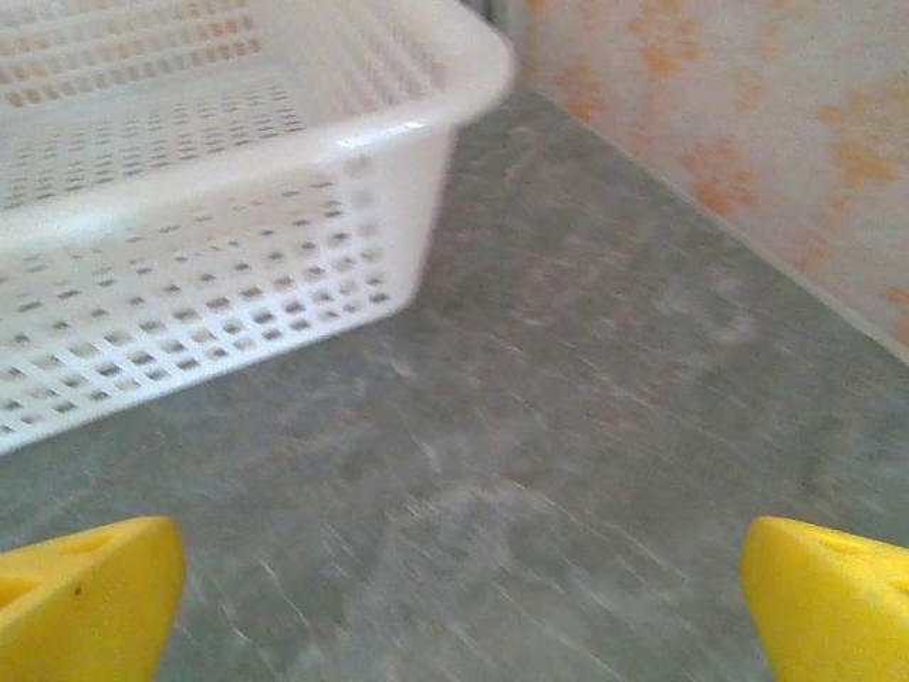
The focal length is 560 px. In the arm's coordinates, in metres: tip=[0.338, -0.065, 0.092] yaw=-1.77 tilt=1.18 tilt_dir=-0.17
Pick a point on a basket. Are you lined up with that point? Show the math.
Basket: pixel (225, 166)
Going straight down, the gripper lands at: (486, 654)
Gap right in the picture: about -0.051 m
Gap up in the picture: about 0.075 m
Picture right, in the arm's axes = (cos(yaw), sin(yaw)) = (cos(-1.77), sin(-1.77)) = (-0.198, -0.980)
Picture up, in the arm's axes = (-sin(yaw), cos(yaw)) = (0.980, -0.198)
Move = gap right * picture right + gap up * picture up = -0.051 * (-0.198, -0.980) + 0.075 * (0.980, -0.198) = (0.084, 0.035) m
Target = tip + move = (0.338, -0.065) + (0.084, 0.035) = (0.422, -0.030) m
Length of the move = sqrt(0.084^2 + 0.035^2) = 0.091 m
Lined up (within 0.02 m)? 0.091 >= 0.02, so no
